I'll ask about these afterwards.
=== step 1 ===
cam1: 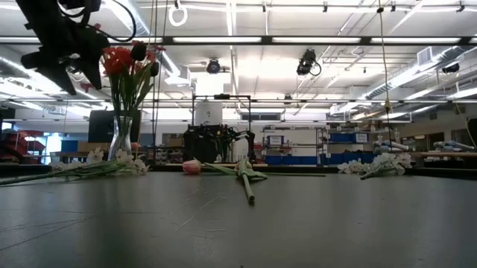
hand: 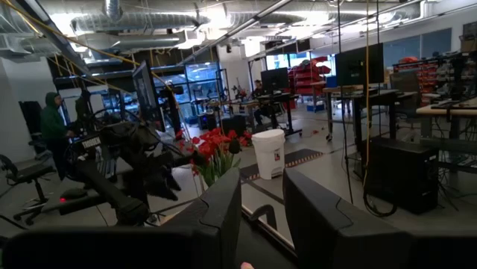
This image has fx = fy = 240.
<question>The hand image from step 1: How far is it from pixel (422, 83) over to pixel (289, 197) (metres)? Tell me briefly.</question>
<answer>Around 3.81 meters, point to point.</answer>
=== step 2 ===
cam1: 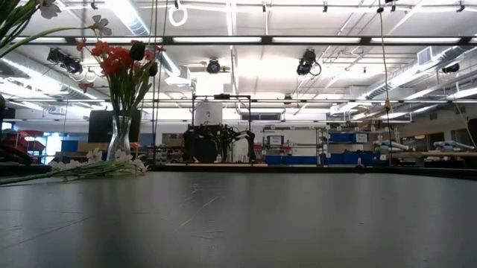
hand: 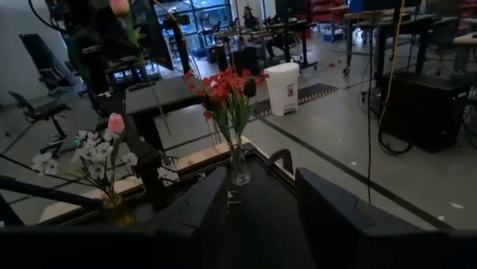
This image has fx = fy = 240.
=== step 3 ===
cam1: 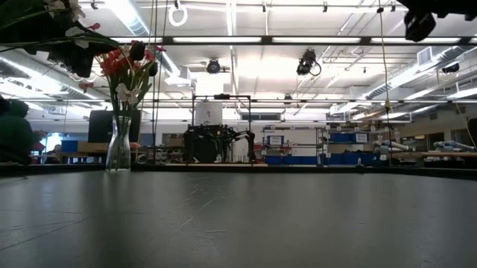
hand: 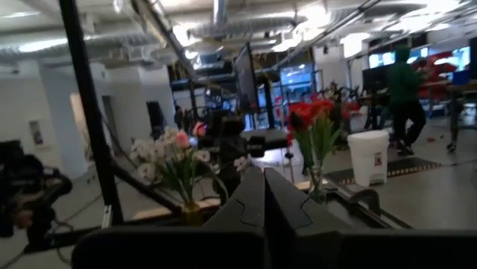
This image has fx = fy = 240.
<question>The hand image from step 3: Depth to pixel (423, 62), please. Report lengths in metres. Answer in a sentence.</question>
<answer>That's 5.09 meters.</answer>
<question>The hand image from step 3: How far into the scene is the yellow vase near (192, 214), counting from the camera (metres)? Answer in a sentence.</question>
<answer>It's about 0.69 meters away.</answer>
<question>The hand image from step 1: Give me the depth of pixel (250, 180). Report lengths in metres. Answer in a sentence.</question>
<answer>I'd estimate 3.42 meters.</answer>
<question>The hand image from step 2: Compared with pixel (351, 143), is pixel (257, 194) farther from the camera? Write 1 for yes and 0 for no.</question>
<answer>0</answer>
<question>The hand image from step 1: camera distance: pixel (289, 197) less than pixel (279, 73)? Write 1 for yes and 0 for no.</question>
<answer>1</answer>
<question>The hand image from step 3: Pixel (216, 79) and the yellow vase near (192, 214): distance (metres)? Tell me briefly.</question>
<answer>Around 5.32 meters.</answer>
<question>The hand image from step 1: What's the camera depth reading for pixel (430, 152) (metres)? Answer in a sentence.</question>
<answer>That's 2.03 meters.</answer>
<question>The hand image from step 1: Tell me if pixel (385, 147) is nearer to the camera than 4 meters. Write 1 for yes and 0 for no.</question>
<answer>1</answer>
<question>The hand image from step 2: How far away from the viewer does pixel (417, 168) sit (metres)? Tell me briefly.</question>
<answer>1.92 meters or so.</answer>
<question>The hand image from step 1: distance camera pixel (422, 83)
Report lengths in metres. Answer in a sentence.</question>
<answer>I'd estimate 3.06 meters.</answer>
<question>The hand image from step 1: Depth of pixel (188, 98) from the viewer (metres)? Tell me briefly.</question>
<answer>Maybe 5.82 meters.</answer>
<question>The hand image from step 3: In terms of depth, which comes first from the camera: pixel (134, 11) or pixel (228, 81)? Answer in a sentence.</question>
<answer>The nearer one is pixel (134, 11).</answer>
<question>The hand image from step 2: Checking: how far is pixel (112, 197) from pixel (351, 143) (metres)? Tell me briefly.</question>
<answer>Roughly 2.29 meters in a straight line.</answer>
